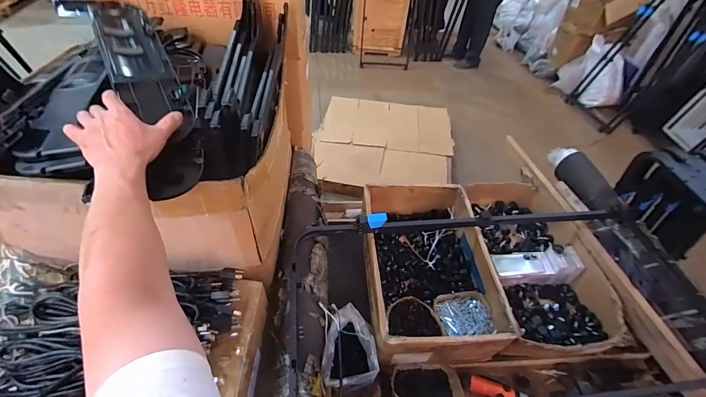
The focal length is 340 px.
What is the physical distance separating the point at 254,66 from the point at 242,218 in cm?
34.3

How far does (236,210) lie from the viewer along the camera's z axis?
0.662 meters

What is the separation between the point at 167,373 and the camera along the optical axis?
0.918ft

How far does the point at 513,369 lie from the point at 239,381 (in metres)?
0.767

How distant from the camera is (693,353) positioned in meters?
0.802

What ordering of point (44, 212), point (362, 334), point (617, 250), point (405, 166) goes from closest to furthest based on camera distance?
1. point (44, 212)
2. point (362, 334)
3. point (617, 250)
4. point (405, 166)

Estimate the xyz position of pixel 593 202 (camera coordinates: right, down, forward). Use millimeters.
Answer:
(819, 13, 1149)

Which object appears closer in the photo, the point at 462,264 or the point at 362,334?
the point at 362,334

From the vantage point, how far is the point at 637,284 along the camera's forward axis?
0.917 meters

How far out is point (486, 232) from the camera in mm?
1207

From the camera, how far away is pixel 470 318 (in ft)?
3.087

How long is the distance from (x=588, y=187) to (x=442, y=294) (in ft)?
2.280

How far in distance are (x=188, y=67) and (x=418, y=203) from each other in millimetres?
808

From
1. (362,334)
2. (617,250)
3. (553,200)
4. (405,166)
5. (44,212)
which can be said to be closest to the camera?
(44,212)

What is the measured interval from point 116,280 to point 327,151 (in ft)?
6.868

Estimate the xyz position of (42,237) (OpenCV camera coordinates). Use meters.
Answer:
(-0.649, 0.082, 0.706)

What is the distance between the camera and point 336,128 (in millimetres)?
2568

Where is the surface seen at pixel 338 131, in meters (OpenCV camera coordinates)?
(-0.112, -0.507, 2.547)

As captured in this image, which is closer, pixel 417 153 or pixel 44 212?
pixel 44 212

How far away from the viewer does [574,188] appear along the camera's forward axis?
126.7cm

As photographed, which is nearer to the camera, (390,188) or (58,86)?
(58,86)

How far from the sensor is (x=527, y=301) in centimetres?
103.3

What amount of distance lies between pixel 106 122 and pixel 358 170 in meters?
1.830
